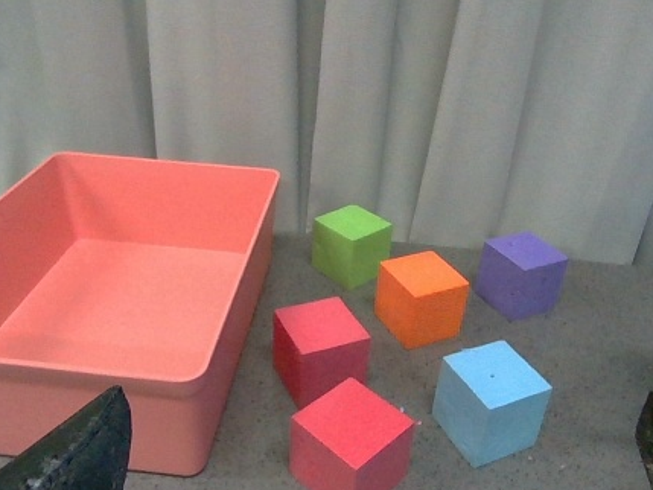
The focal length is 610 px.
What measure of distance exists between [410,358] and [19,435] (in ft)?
1.05

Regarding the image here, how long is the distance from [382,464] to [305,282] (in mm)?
295

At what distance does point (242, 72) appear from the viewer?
2.213 feet

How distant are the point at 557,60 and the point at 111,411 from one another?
0.66m

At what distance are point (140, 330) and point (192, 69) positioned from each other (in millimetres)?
296

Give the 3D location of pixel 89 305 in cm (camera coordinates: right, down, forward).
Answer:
(-23.1, 5.9, 58.5)

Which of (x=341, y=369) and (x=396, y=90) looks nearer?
(x=341, y=369)

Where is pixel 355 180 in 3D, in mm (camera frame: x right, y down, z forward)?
(34, -74, 720)

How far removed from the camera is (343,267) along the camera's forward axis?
2.094ft

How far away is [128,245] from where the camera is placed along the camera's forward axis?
68.9cm

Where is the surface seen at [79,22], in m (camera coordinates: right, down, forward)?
(-0.263, -0.237, 0.666)

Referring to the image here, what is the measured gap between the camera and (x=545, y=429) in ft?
1.56

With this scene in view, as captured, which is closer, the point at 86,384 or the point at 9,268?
the point at 86,384

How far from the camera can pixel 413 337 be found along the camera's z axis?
0.55m

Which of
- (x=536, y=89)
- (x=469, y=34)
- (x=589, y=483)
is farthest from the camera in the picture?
(x=536, y=89)

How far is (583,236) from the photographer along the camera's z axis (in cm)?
70.9

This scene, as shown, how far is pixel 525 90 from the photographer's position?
2.145ft

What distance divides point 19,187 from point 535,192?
548mm

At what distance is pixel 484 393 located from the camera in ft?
1.38

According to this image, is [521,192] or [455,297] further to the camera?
[521,192]

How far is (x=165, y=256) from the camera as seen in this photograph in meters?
0.67

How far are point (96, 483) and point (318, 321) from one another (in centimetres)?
40.4

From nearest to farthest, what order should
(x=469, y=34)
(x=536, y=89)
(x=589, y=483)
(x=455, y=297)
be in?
1. (x=589, y=483)
2. (x=455, y=297)
3. (x=469, y=34)
4. (x=536, y=89)
